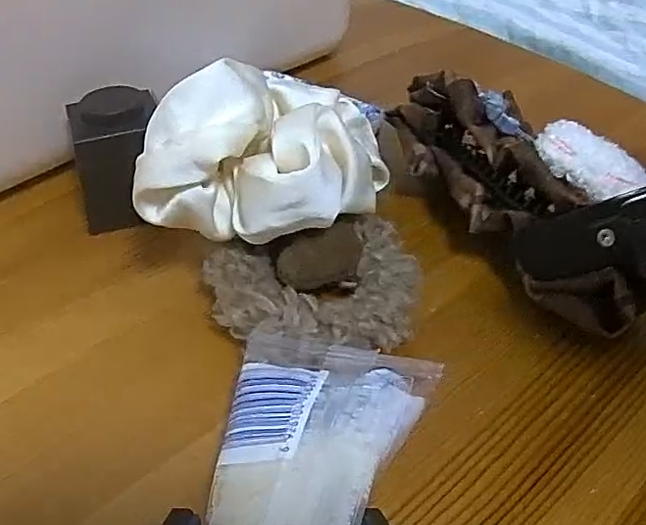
Input: Distance of the spot at pixel <571, 215> from the lens?
[A] 3.4 inches
[B] 7.5 inches
Output: B
Input: How far is it from the spot at pixel <634, 22> over to the spot at pixel <492, 101>?
[A] 5.5 inches
[B] 23.4 inches
[C] 11.4 inches
Output: C
Input: Guess how far the spot at pixel <505, 274> is from the lens.
[A] 4.4 inches
[B] 6.5 inches
[C] 9.7 inches
[D] 2.9 inches
Output: C
